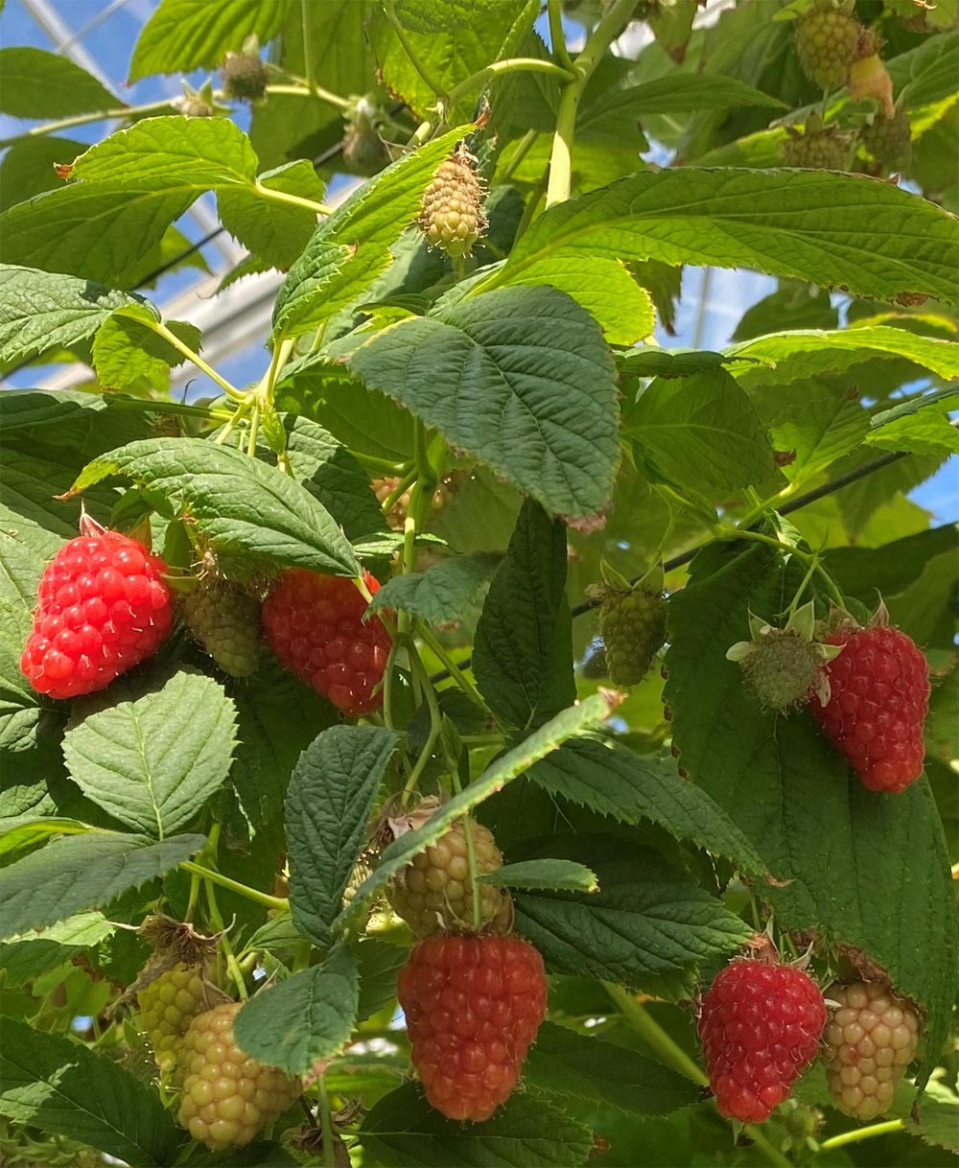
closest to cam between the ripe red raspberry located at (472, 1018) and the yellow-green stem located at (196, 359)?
the ripe red raspberry
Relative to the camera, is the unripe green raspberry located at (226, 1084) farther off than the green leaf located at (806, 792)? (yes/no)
no
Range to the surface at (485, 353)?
12.9 inches
